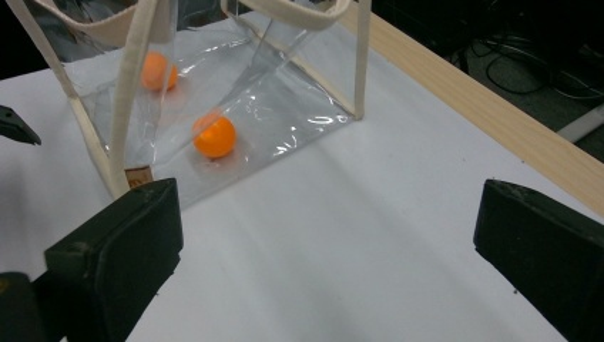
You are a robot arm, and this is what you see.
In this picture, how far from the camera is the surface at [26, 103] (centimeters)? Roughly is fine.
34
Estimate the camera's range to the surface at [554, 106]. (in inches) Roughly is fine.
51
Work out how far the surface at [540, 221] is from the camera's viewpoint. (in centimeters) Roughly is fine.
7
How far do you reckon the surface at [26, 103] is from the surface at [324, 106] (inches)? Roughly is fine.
13
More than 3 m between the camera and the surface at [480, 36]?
no
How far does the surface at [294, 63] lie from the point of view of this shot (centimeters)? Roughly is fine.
39
